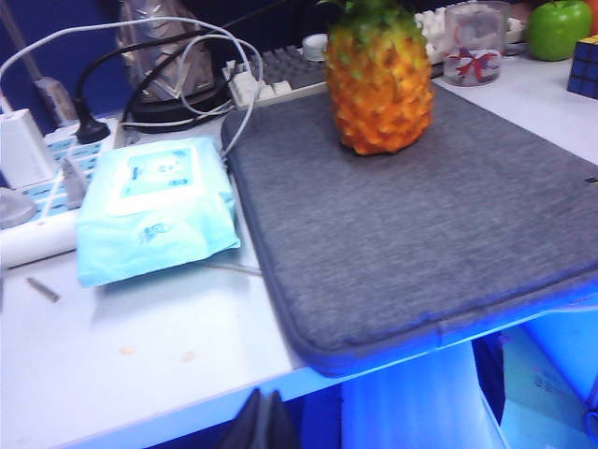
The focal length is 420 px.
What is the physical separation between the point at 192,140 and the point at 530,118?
366 mm

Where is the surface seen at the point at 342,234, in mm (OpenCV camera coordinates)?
(26, 6, 308)

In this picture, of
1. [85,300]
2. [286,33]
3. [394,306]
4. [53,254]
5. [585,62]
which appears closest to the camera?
[394,306]

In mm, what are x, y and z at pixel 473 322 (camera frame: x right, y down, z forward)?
(90, 52, 230)

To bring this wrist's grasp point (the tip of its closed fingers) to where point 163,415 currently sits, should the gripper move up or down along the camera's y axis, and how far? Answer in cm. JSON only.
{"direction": "down", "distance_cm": 6.9}

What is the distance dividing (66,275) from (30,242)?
0.045m

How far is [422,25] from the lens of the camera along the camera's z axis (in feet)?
2.190

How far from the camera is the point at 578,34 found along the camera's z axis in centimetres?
56.8

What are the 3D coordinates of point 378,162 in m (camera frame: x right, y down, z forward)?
(0.067, -0.059, 0.396)

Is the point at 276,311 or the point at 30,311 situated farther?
the point at 30,311

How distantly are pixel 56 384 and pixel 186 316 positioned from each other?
0.087m

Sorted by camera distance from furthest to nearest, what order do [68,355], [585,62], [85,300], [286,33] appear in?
[286,33] > [585,62] > [85,300] > [68,355]

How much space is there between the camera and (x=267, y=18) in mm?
693

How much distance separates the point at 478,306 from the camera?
235 millimetres

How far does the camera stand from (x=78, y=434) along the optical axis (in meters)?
0.237

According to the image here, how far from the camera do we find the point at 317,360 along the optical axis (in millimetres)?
226

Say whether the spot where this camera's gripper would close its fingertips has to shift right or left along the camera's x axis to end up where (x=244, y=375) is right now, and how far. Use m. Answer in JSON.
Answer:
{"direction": "left", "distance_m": 0.028}

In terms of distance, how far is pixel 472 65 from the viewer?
557 millimetres

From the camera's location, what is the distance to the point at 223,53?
27.22 inches

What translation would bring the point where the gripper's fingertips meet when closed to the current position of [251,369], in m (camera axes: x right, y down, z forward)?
(-0.024, 0.049, 0.160)

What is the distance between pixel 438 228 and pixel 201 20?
54.8 cm

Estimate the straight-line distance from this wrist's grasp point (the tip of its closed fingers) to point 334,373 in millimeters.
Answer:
139

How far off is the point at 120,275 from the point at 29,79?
494 millimetres

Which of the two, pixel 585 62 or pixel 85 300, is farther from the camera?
pixel 585 62

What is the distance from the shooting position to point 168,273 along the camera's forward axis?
0.343 metres

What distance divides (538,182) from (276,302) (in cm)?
22.1

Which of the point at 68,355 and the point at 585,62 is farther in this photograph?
the point at 585,62
